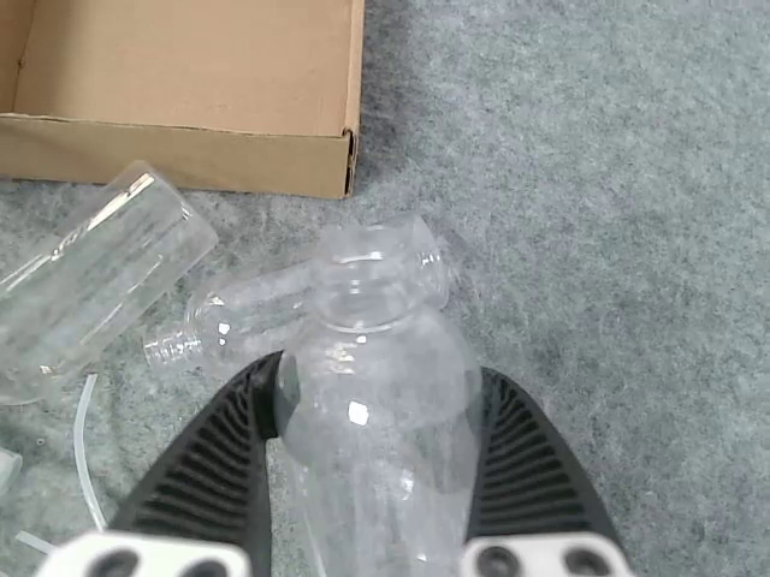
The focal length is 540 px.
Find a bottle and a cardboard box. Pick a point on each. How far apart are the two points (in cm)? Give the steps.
Bottle: at (89, 281), depth ≈ 22.2 cm
Cardboard box: at (234, 95), depth ≈ 26.1 cm
Offset across the image ≈ 10.1 cm
Depth offset = 26.1 − 22.2 = 3.9 cm
Distance = √(offset across the image² + depth offset²) = √(10.1² + 3.9²) = 10.8 cm
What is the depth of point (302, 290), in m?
0.23
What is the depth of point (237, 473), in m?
0.10
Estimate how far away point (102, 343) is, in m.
0.22
